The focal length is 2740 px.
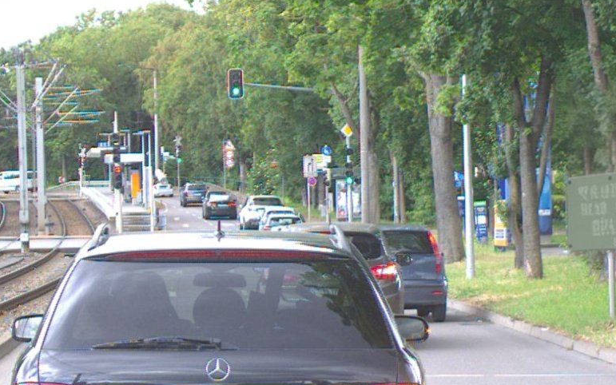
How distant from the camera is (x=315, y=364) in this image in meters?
10.2

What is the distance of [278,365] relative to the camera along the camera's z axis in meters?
10.3

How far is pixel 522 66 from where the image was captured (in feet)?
150

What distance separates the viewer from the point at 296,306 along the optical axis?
410 inches

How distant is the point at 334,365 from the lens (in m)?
10.3

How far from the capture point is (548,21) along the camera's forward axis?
147 feet

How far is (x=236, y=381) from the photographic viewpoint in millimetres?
10214
